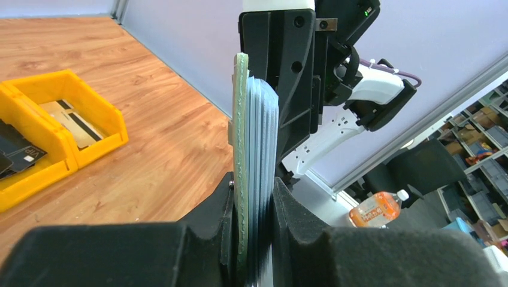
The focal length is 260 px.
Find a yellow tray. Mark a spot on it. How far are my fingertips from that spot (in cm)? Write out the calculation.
Where the fingertips would meet: at (257, 178), depth ~ 14.9 cm
Yellow tray: at (41, 89), depth ~ 49.1 cm
Forward = object depth - fingertip depth = 49.1 - 14.9 = 34.2 cm
Right of the fingertips ~ -41.6 cm
Down from the fingertips ~ -12.8 cm
Distance = sqrt(forward**2 + right**2 + down**2) = sqrt(34.2**2 + (-41.6)**2 + (-12.8)**2) = 55.4 cm
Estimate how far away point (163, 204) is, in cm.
54.1
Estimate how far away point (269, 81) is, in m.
0.20
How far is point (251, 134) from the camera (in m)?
0.09
